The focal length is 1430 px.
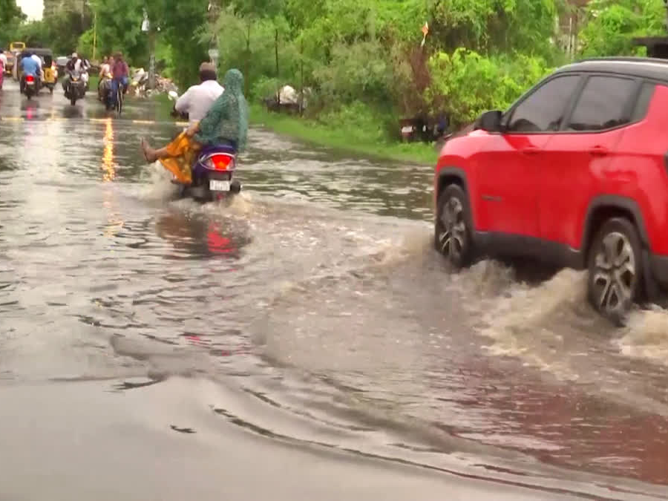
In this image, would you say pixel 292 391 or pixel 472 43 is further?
pixel 472 43

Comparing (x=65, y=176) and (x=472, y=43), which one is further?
(x=472, y=43)

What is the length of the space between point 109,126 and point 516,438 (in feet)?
94.4

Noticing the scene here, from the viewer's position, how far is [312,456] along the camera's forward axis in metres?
6.07

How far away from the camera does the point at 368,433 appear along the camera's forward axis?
6496mm

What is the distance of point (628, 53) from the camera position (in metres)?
38.1

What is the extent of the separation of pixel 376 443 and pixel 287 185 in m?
13.5

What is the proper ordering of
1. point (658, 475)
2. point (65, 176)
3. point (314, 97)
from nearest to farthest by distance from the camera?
point (658, 475)
point (65, 176)
point (314, 97)

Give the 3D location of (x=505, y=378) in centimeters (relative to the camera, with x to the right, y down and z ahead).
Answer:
(92, 69, 768)

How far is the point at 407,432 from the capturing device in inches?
257

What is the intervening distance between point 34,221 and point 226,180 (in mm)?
2641

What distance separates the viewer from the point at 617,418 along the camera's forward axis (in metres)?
6.86

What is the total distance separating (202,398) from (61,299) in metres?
2.98

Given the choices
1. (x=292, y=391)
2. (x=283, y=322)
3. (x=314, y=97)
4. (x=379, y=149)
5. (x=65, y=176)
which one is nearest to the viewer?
(x=292, y=391)

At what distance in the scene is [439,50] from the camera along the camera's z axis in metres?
31.9

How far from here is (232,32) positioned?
153ft

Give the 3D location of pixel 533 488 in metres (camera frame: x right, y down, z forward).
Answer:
(0.79, 0.94, 5.65)

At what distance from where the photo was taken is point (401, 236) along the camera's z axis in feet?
45.3

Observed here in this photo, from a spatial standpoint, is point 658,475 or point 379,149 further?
point 379,149

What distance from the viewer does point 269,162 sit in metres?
24.5

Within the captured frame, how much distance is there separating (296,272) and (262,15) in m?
37.1

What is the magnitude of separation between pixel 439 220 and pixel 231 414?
17.6 feet

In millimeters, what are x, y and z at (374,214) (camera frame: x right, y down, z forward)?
(452, -398, 15977)
